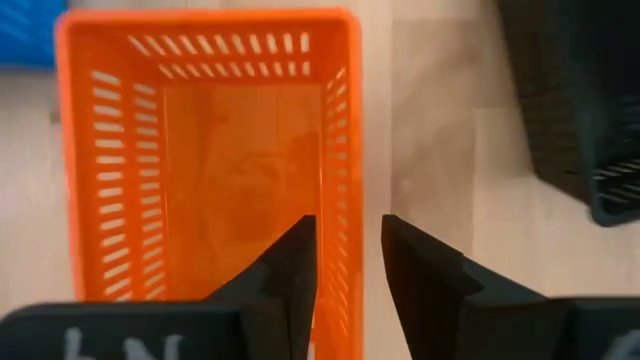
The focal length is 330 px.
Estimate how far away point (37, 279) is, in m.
0.18
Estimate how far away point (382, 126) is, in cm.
18.2
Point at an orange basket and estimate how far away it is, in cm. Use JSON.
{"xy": [201, 150], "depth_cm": 17.6}
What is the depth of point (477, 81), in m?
0.18
